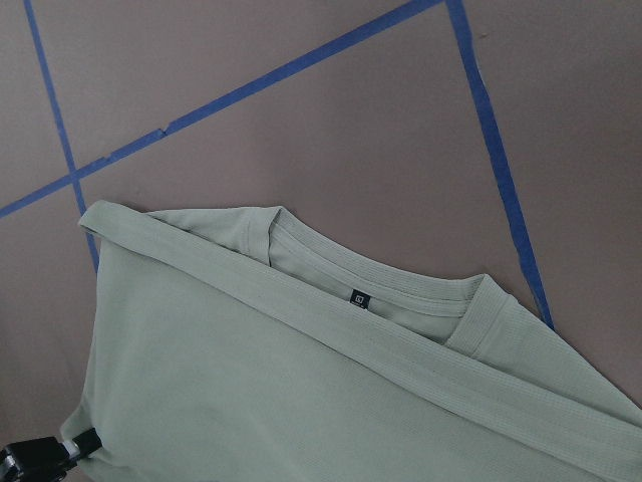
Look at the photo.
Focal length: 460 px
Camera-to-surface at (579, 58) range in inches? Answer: ~11.0 in
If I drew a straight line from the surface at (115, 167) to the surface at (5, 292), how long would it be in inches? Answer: ~9.0 in
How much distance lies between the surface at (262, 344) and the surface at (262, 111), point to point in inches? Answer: ~7.5 in
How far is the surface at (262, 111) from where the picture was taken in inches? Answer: ~14.7 in
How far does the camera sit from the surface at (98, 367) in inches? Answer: ~18.3 in
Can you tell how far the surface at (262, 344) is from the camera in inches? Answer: ~15.2 in
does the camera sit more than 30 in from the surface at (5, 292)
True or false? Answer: False
